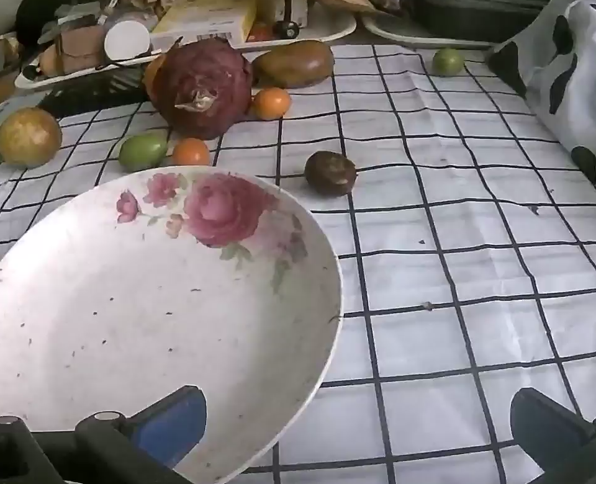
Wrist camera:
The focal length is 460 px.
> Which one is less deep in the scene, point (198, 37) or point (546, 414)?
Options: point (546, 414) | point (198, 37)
point (546, 414)
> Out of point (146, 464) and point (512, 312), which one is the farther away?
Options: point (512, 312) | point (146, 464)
point (512, 312)
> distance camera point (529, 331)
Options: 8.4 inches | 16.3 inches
8.4 inches
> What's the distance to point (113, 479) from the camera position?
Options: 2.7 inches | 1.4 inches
2.7 inches
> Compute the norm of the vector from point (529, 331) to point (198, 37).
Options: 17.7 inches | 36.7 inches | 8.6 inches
17.7 inches
